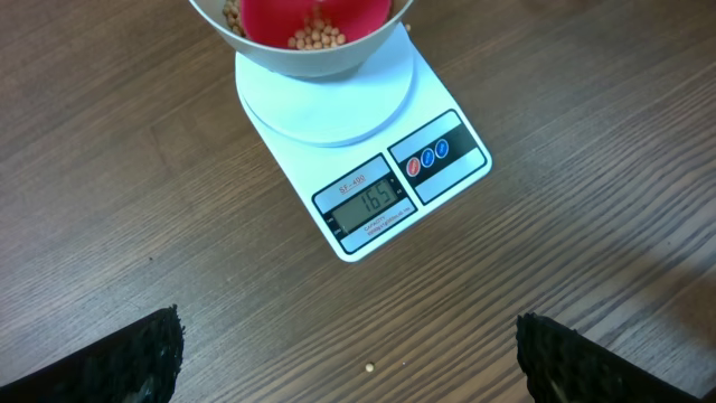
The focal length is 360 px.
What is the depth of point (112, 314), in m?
0.283
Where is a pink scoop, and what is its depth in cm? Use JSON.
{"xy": [272, 17], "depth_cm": 26.0}
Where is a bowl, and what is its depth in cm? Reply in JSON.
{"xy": [299, 63], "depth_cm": 21.8}
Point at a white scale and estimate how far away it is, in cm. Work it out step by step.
Location: (376, 146)
Endpoints: (280, 167), (431, 71)
Size in pixels = √((431 - 280)² + (167 - 71)²) = 179 px
Actual size ≈ 15.0 cm
Depth = focal length × actual size / size in pixels = 360 × 15.0 / 179 = 30.2 cm
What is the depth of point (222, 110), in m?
0.317
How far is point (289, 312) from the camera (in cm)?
29.0
